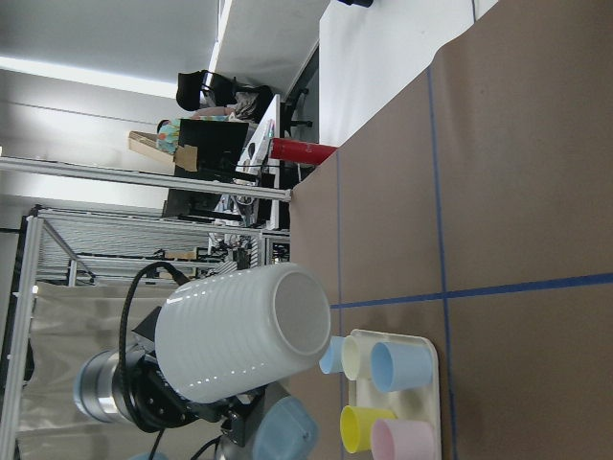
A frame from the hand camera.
The point at (542, 263) lies at roughly 52 cm from the camera.
From the viewpoint of this photo, the point at (193, 330) is 33 cm away.
The segment joining the point at (39, 440) and the point at (193, 330) has a length of 172 cm.
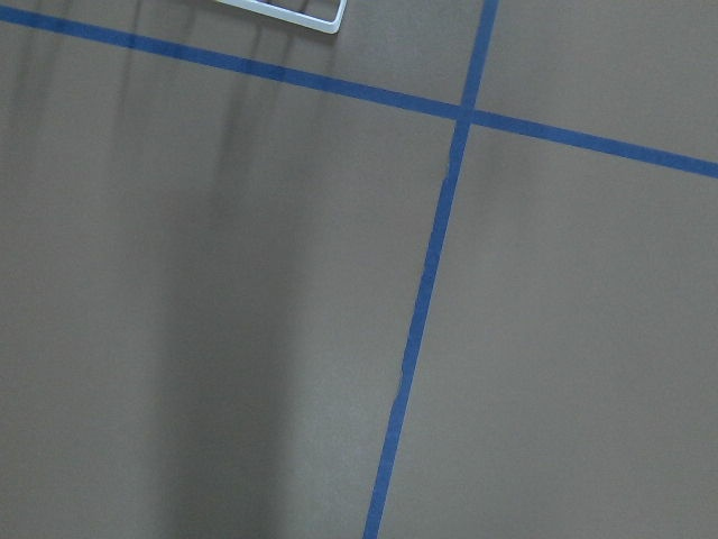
The point at (542, 400) lies at roughly 36 cm from the camera.
From the viewpoint of this photo, the point at (696, 357) is 36 cm away.
The segment joining the point at (518, 258) and the point at (120, 454) has a length of 31 cm.
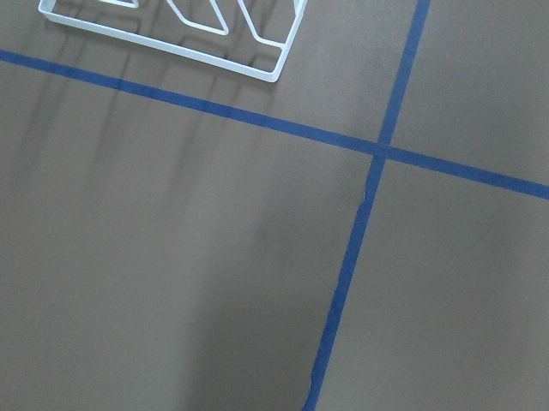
The point at (177, 230) lies at roughly 32 cm from the camera.
From the viewpoint of this photo, the point at (313, 339) is 30 cm away.
The segment joining the point at (128, 320) and the point at (399, 48) has a length of 31 cm.
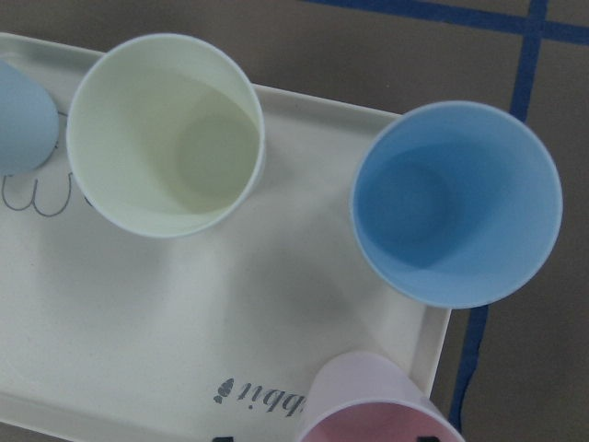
The point at (585, 91) lies at roughly 23 cm from the camera.
From the viewpoint of this photo, the point at (188, 426) is 25 cm away.
The segment joining the point at (172, 29) and the point at (430, 55) has a length of 15 cm.
